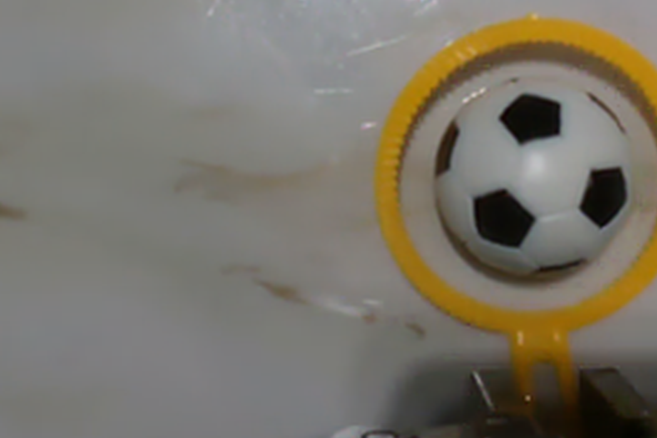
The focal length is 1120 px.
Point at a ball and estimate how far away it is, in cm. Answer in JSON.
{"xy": [531, 160], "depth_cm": 18.5}
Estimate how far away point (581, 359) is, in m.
0.218
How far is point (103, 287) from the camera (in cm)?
22.1
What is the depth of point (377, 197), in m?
0.219
